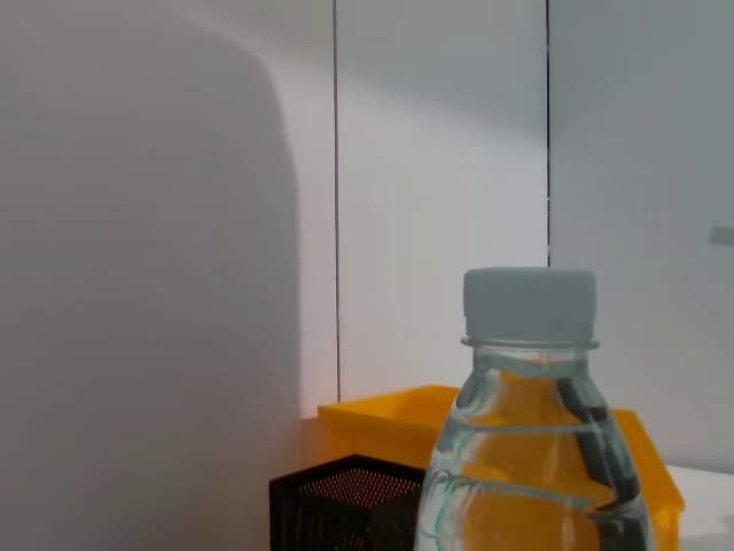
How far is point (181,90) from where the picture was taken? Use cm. 46 centimetres
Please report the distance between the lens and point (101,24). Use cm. 41 centimetres
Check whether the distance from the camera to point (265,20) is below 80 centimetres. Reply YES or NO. YES
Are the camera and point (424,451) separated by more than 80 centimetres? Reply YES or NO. NO
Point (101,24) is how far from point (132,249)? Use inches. 5 inches
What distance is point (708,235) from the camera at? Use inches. 30 inches
